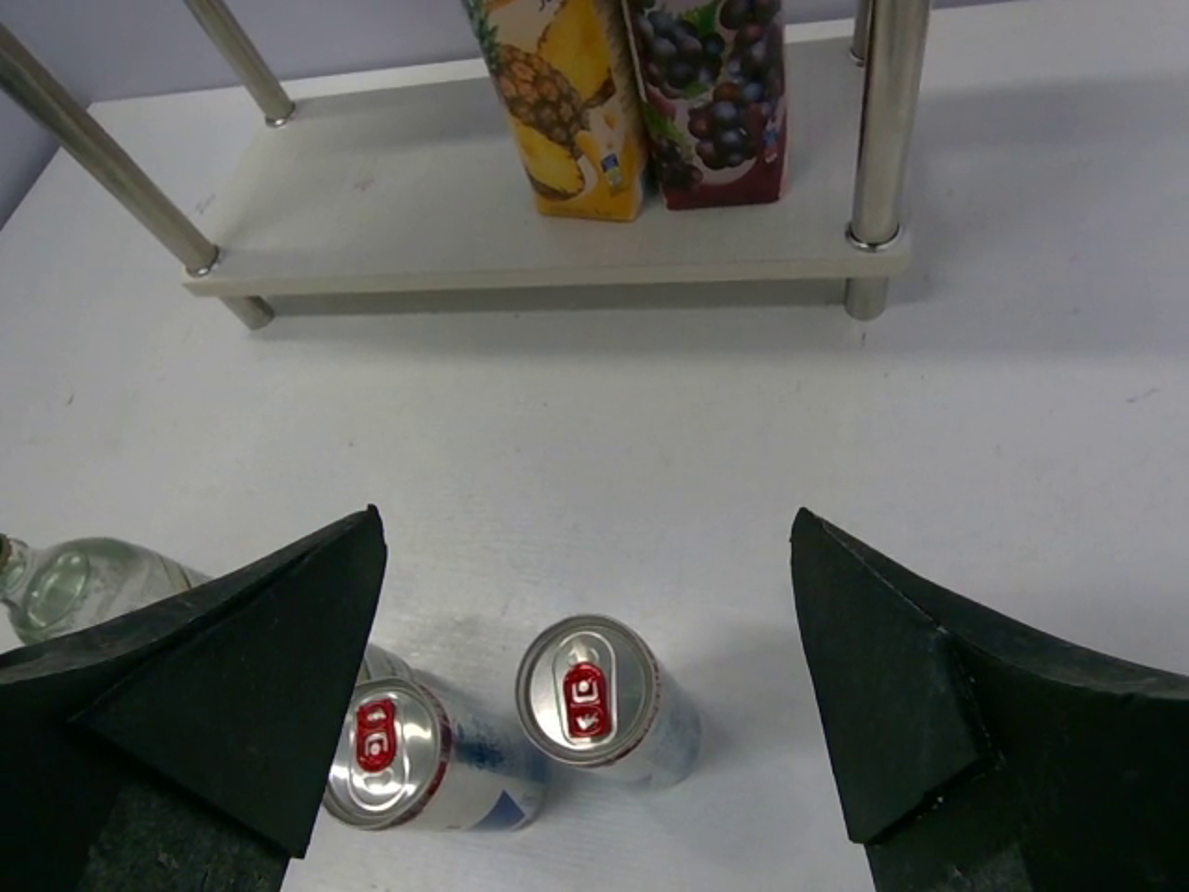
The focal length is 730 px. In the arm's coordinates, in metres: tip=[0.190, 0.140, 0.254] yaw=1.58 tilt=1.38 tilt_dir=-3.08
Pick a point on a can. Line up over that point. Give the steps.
Can: pixel (601, 707)
Going straight down, the gripper lands at: (720, 715)
Gap right in the picture ≈ -0.027 m
Gap up in the picture ≈ -0.016 m
Picture right, in the arm's axes = (cos(yaw), sin(yaw)) = (cos(1.58), sin(1.58)) = (-0.009, 1.000)
Picture up, in the arm's axes = (-sin(yaw), cos(yaw)) = (-1.000, -0.009)
Move = gap right * picture right + gap up * picture up = -0.027 * (-0.009, 1.000) + (-0.016) * (-1.000, -0.009) = (0.016, -0.027) m
Goal = tip + move = (0.190, 0.140) + (0.016, -0.027) = (0.206, 0.113) m
Length of the move = sqrt(0.016^2 + (-0.027)^2) = 0.031 m
Lined up to begin with (within 0.02 m)? 0.031 >= 0.02, so no
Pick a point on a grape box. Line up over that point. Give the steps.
Grape box: pixel (708, 56)
Going straight down, the gripper lands at: (720, 715)
Gap right in the picture ≈ 0.030 m
Gap up in the picture ≈ 0.278 m
Picture right, in the arm's axes = (cos(yaw), sin(yaw)) = (cos(1.58), sin(1.58)) = (-0.009, 1.000)
Picture up, in the arm's axes = (-sin(yaw), cos(yaw)) = (-1.000, -0.009)
Move = gap right * picture right + gap up * picture up = 0.030 * (-0.009, 1.000) + 0.278 * (-1.000, -0.009) = (-0.278, 0.027) m
Goal = tip + move = (0.190, 0.140) + (-0.278, 0.027) = (-0.088, 0.167) m
Length of the move = sqrt((-0.278)^2 + 0.027^2) = 0.279 m
Lined up to begin with (within 0.02 m)? 0.279 >= 0.02, so no
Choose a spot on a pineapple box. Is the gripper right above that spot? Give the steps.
Pineapple box: pixel (554, 54)
Going straight down, the gripper lands at: (720, 715)
Gap right in the picture ≈ -0.044 m
Gap up in the picture ≈ 0.283 m
Picture right, in the arm's axes = (cos(yaw), sin(yaw)) = (cos(1.58), sin(1.58)) = (-0.009, 1.000)
Picture up, in the arm's axes = (-sin(yaw), cos(yaw)) = (-1.000, -0.009)
Move = gap right * picture right + gap up * picture up = -0.044 * (-0.009, 1.000) + 0.283 * (-1.000, -0.009) = (-0.283, -0.047) m
Goal = tip + move = (0.190, 0.140) + (-0.283, -0.047) = (-0.093, 0.093) m
Length of the move = sqrt((-0.283)^2 + (-0.047)^2) = 0.287 m
Lined up (within 0.02 m)? 0.287 >= 0.02, so no
